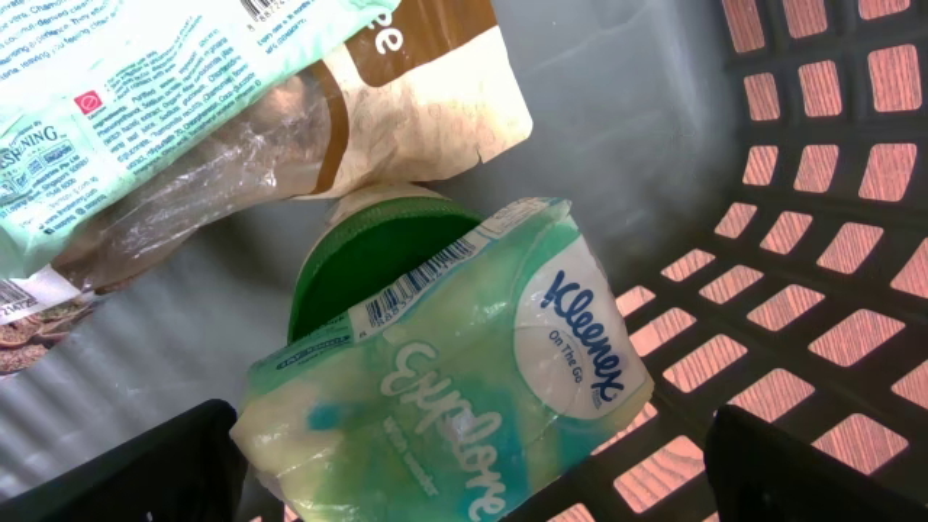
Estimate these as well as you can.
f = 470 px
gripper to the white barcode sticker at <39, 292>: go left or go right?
Left!

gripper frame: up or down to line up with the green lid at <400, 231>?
Move up.

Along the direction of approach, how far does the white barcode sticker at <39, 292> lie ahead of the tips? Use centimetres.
4.7 centimetres ahead.

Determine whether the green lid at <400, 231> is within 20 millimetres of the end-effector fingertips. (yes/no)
No.

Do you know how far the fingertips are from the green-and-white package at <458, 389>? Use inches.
0.6 inches.

